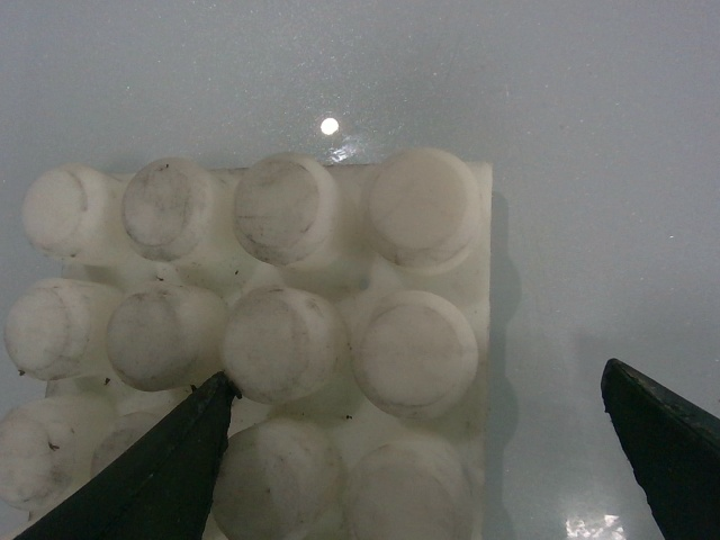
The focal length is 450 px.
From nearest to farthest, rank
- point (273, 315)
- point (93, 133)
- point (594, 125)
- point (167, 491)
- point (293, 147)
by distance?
point (167, 491) → point (273, 315) → point (594, 125) → point (293, 147) → point (93, 133)

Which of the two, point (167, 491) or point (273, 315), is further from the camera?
point (273, 315)

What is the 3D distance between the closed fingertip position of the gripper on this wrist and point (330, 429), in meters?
0.02

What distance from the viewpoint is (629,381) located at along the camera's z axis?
8.9cm

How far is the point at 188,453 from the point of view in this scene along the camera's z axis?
3.11 inches

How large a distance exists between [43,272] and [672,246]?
19.9 centimetres

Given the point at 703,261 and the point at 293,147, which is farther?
the point at 293,147

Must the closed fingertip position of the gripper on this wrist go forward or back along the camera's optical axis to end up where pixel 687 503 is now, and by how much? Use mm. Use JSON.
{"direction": "back", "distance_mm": 24}

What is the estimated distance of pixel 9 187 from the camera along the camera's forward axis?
17.1 cm

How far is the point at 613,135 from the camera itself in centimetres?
12.2

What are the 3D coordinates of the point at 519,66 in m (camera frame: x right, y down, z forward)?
(0.047, -0.061, 0.131)

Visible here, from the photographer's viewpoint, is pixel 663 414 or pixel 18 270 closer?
pixel 663 414

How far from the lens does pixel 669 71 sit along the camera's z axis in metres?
0.12

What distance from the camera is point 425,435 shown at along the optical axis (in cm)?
9.8

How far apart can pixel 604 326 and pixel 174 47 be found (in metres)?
0.17

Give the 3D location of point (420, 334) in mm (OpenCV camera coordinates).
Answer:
(12, 12, 89)

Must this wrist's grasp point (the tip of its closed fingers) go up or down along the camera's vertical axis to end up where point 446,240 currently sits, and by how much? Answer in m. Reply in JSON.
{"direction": "up", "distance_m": 0.030}

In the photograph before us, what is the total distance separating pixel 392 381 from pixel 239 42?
0.13 m

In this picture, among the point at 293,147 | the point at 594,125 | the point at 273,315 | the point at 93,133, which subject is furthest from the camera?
the point at 93,133

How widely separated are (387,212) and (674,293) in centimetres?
8.0

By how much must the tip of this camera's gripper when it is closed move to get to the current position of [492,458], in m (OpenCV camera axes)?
(0.028, 0.027, 0.020)

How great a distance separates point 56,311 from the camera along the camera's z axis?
109 millimetres

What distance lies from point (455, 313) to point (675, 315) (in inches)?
2.60

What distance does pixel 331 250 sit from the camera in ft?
0.34

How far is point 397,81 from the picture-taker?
0.14 m

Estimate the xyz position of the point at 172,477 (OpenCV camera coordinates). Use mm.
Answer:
(-31, 34, 74)

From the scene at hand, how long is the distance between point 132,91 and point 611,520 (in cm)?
20.4
